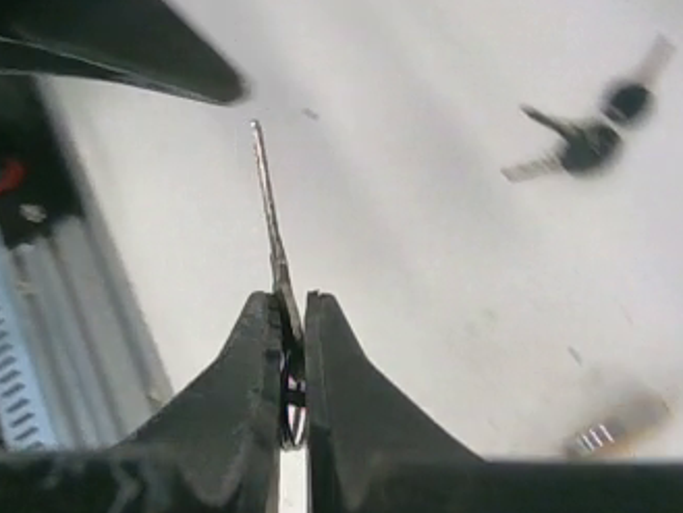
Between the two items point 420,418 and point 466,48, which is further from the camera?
point 466,48

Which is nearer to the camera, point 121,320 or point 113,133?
point 121,320

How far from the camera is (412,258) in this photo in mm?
513

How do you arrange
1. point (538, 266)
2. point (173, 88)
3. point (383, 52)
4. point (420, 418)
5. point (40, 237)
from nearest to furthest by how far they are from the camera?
point (420, 418) < point (173, 88) < point (538, 266) < point (383, 52) < point (40, 237)

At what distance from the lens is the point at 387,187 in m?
0.53

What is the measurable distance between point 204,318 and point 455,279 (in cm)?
16.9

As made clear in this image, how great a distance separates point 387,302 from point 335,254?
0.05 metres

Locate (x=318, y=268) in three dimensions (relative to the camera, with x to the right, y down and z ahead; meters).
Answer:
(-0.015, 0.008, 0.528)

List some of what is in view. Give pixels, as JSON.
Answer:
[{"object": "key", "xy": [266, 208]}]

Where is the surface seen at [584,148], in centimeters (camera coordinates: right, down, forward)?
(14.6, -6.6, 49.2)

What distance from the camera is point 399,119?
540mm

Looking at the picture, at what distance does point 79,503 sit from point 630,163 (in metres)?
0.50

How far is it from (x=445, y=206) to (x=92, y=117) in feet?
0.94

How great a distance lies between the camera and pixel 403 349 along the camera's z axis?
1.636ft

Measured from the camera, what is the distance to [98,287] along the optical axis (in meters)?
0.57

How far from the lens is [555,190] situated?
19.66 inches

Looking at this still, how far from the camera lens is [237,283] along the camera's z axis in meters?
0.54

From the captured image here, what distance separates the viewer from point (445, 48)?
54.6cm
